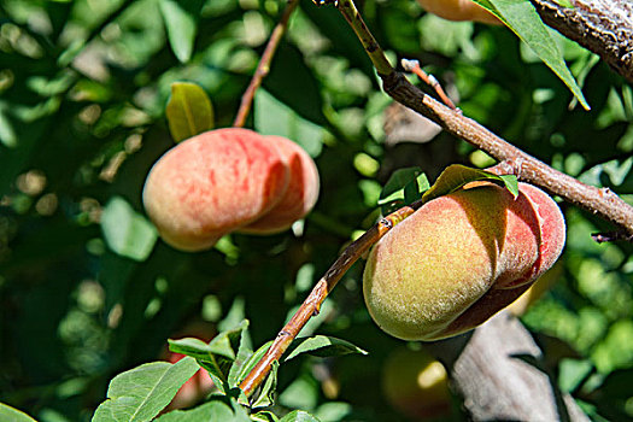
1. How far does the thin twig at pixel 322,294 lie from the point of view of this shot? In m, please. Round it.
approx. 0.34 m
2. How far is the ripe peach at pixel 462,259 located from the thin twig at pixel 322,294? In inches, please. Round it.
approx. 2 in
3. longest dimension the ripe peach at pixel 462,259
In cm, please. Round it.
approx. 7 cm
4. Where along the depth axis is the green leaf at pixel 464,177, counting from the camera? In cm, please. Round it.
approx. 36 cm
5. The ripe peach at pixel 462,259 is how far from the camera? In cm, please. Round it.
approx. 35 cm
